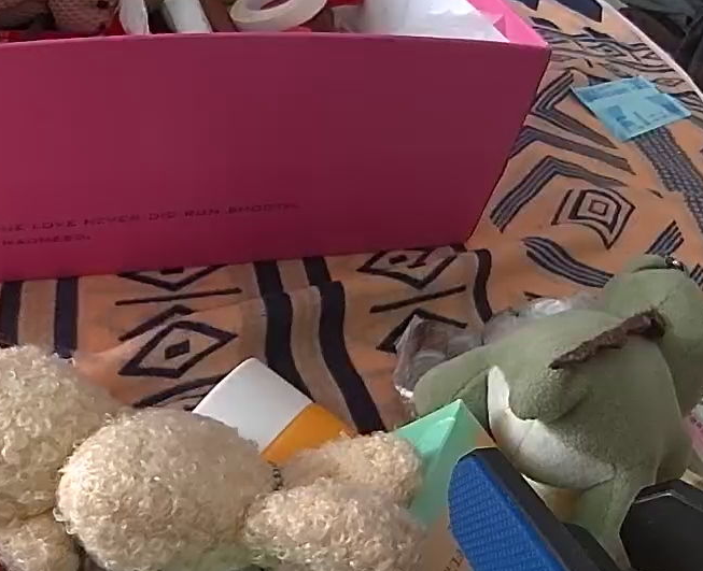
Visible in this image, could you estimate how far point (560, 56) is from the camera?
497 mm

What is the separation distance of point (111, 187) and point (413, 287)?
0.125 meters

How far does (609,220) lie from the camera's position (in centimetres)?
34.6

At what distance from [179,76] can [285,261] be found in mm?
106

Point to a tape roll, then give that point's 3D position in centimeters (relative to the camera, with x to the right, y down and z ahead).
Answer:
[280,0], at (-3.8, -17.7, 38.7)

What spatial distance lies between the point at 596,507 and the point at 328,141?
155 millimetres

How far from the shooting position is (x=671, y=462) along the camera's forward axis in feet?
0.608

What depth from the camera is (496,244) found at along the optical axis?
30.0 centimetres

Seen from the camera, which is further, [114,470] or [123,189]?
[123,189]

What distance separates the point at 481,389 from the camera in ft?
0.627

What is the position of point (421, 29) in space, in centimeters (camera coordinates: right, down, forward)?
(4.1, -12.9, 32.3)

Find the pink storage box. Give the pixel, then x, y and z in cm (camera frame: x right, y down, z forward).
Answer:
(151, 143), at (-6.7, -4.8, 21.4)

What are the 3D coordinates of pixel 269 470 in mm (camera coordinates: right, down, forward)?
(-17, 41, 143)

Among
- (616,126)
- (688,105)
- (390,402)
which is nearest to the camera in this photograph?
(390,402)

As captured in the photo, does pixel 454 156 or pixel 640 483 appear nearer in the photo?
pixel 640 483

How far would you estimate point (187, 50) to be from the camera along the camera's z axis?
7.54 inches

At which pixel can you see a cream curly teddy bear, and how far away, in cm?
(132, 475), 11.8 cm

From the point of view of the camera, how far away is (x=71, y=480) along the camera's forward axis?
0.378ft

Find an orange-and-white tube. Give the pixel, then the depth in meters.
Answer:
(266, 407), 0.205 meters

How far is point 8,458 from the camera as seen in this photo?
0.120m

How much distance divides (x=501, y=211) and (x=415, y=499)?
22.0cm
